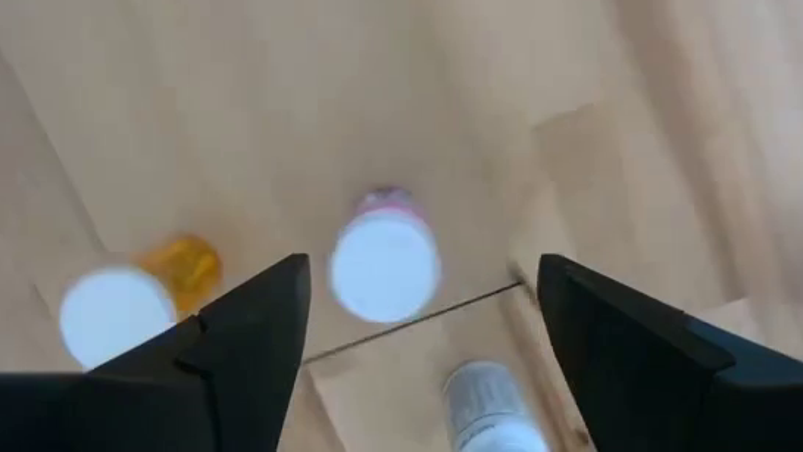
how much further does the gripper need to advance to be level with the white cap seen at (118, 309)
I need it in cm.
6 cm
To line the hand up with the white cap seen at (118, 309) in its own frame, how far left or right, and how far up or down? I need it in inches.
5 in to the left and 2 in down
